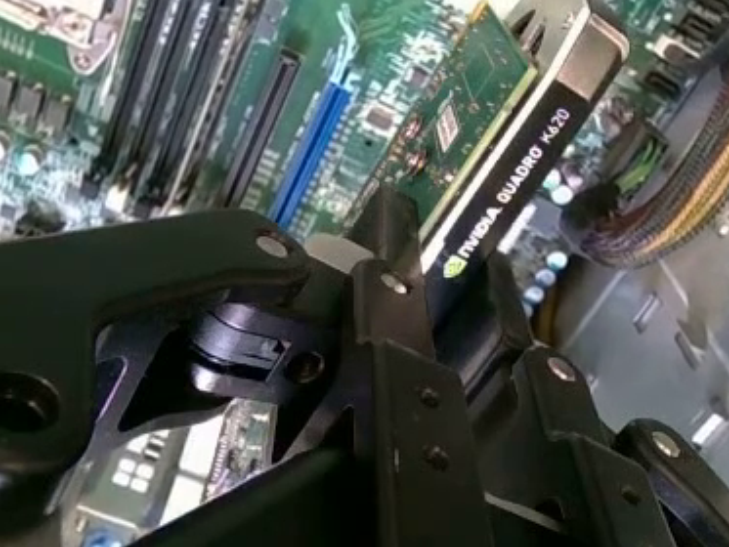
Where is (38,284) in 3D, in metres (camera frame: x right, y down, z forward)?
(-0.033, 0.001, 0.080)

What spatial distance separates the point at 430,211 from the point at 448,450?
60 millimetres

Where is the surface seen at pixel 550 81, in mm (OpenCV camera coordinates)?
(30, -31, 123)

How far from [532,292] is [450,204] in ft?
0.631

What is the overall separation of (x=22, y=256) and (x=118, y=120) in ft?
0.735

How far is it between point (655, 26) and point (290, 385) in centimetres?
22.2

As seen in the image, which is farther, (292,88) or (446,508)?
(292,88)

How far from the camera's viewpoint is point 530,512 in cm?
9.1

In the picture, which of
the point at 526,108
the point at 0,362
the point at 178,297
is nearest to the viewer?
the point at 0,362

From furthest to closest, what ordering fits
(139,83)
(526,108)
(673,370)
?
(139,83) → (673,370) → (526,108)

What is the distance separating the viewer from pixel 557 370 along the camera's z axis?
0.124 meters

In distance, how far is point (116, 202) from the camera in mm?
291

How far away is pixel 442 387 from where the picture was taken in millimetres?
96

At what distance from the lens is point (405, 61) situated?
281 millimetres

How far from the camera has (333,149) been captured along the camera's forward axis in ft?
0.977

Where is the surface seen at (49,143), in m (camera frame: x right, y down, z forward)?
(-0.120, -0.050, 0.300)

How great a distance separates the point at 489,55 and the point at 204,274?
7.4 cm

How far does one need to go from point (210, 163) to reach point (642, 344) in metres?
0.173

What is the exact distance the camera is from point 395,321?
0.113m

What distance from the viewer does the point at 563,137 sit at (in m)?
0.128

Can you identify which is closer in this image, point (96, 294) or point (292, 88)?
point (96, 294)

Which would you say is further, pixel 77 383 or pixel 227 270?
pixel 227 270

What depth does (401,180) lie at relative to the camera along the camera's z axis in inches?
6.15
